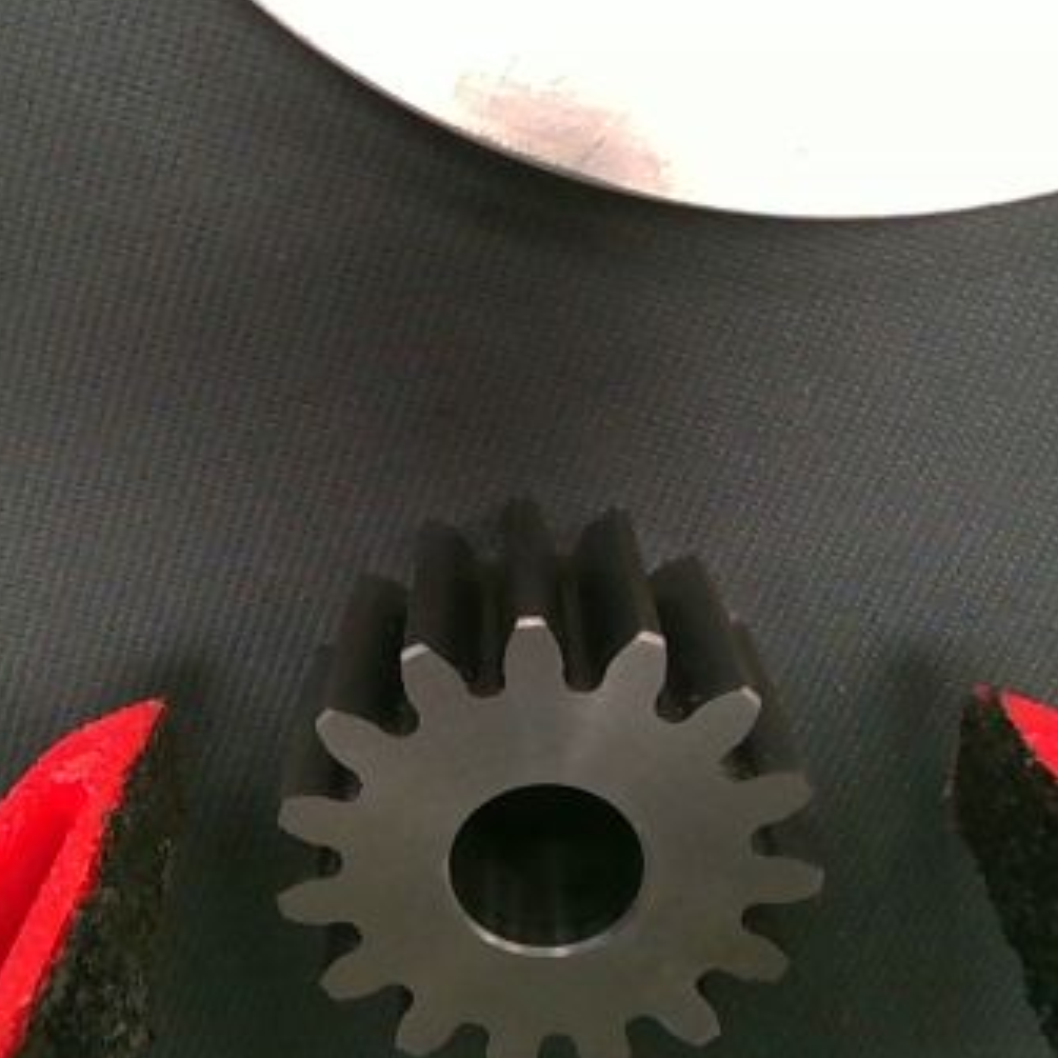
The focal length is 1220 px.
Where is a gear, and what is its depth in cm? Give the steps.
Position in the image: (506, 885)
Edge pixels: (279, 902), (762, 706)
Size in pixels = √((762 − 279)² + (902 − 706)²) = 521 px
Physical size ≈ 4.1 cm
Depth = focal length × physical size / size in pixels = 1220 × 4.1 / 521 = 9.6 cm
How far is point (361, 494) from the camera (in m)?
0.114
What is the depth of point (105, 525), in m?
0.115
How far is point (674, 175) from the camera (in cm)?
9.6
